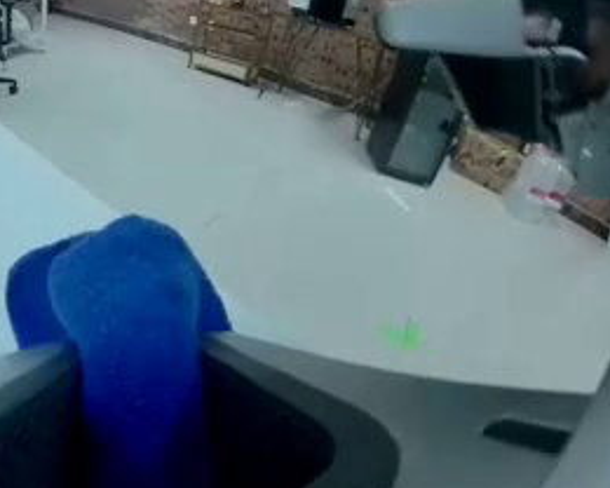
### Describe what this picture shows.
A tilted view of a room with a pale floor, a fuzzy blue object at the lower left over a dark edge, and a brick-patterned wall with furniture and a clear plastic bag in the background.

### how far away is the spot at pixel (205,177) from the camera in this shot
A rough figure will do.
~1.7 m.

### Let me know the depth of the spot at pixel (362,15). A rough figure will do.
~3.0 m.

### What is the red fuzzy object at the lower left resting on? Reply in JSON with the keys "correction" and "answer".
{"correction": "The fuzzy object at the lower left is blue, not red.", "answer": "It is over the edge of a dark grey and black surface."}

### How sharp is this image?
The image is soft and somewhat blurry, with little fine detail.

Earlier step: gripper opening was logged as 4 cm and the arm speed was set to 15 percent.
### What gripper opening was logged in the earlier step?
4 cm

